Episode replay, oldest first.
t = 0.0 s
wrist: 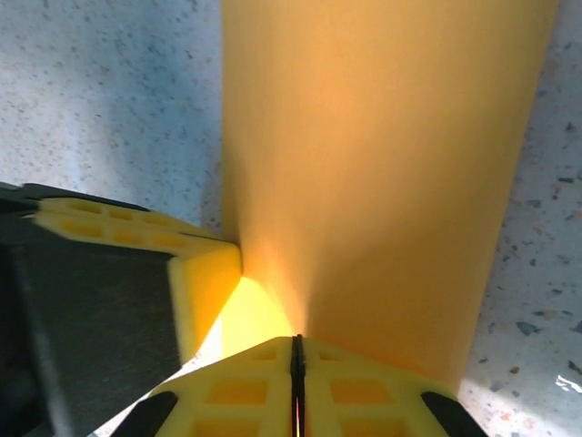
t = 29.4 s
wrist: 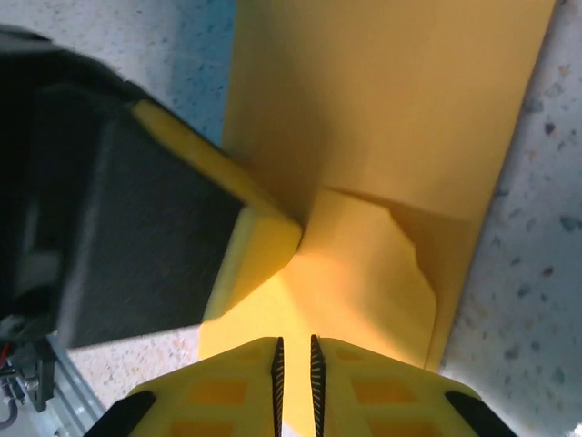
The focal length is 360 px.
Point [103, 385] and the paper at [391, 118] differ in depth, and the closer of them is the paper at [391, 118].
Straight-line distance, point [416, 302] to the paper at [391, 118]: 5 centimeters.
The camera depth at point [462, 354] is 9 centimeters.
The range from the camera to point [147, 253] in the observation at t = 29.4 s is 8 centimeters.
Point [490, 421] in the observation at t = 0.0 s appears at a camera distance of 9 centimeters.
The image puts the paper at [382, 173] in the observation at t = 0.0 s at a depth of 9 centimeters.
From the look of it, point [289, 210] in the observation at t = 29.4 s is 12 centimeters from the camera.
